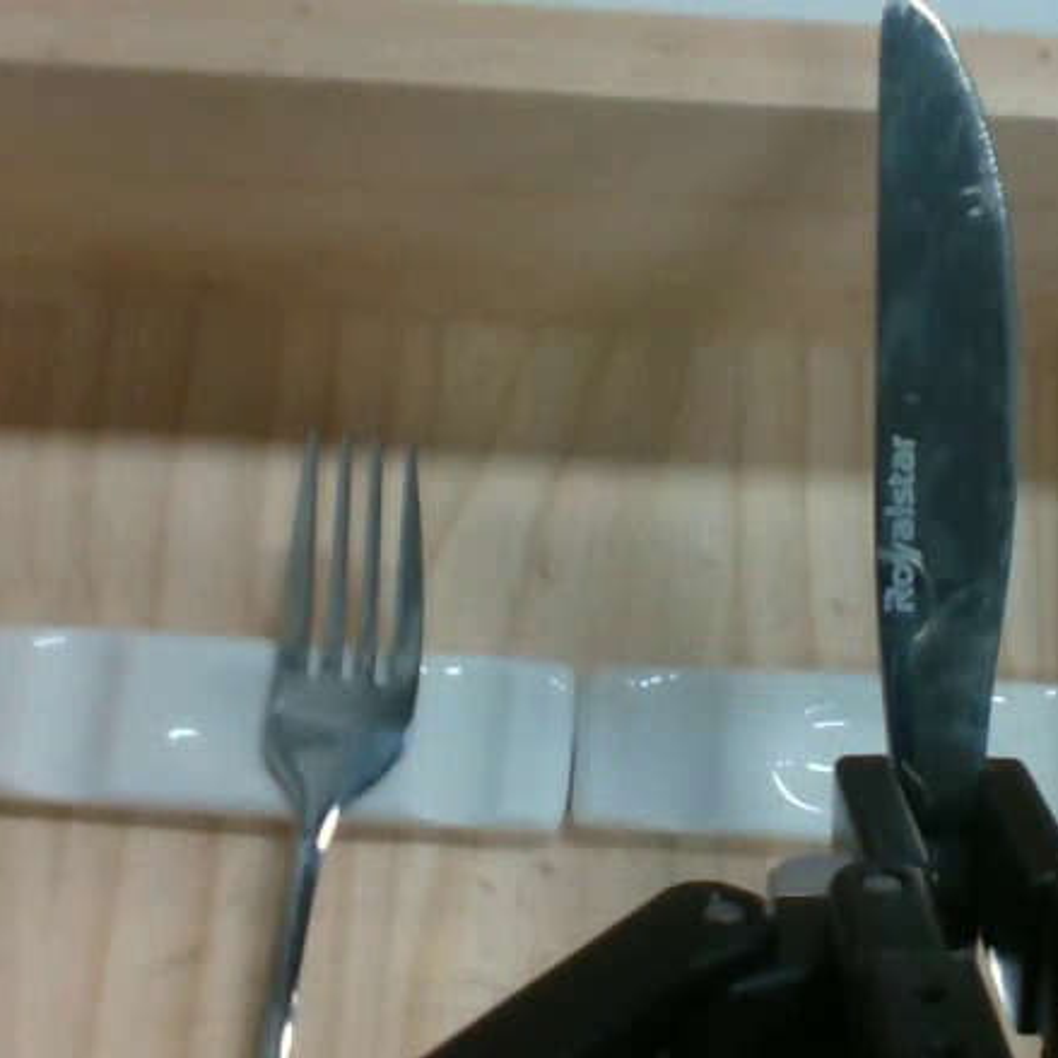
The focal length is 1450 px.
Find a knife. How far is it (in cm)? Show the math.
Position in the image: (943, 230)
Opposite edges: (878, 418), (1013, 418)
Size in the image = 1013 - 878 = 135 px
True size ≈ 1.6 cm
Depth = focal length * true size / size in the image = 1450 * 1.6 / 135 = 17.2 cm
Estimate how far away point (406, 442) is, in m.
0.293
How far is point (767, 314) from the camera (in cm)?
28.9
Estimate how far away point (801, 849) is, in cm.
27.5
